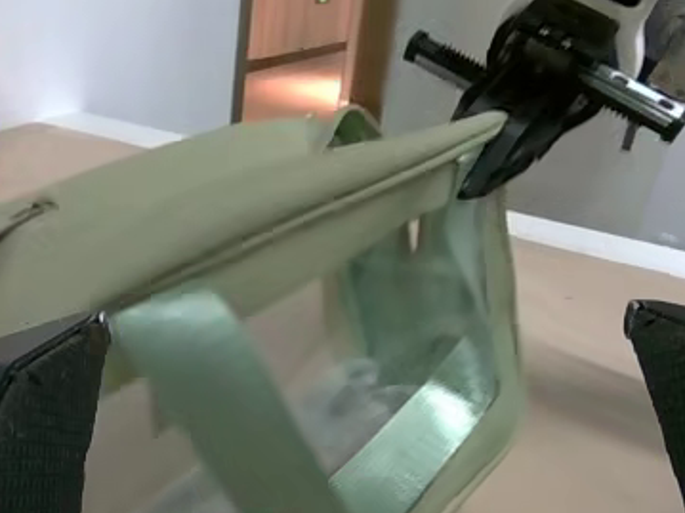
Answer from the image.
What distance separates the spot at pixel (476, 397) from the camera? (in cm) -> Approximately 31 cm
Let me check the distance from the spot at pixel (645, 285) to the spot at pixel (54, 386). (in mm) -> Approximately 662 mm
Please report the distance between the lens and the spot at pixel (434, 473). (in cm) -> Approximately 29 cm
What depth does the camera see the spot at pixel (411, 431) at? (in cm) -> Approximately 29 cm
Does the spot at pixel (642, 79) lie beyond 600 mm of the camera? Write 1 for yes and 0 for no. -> 0
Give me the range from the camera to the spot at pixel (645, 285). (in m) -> Approximately 0.67 m
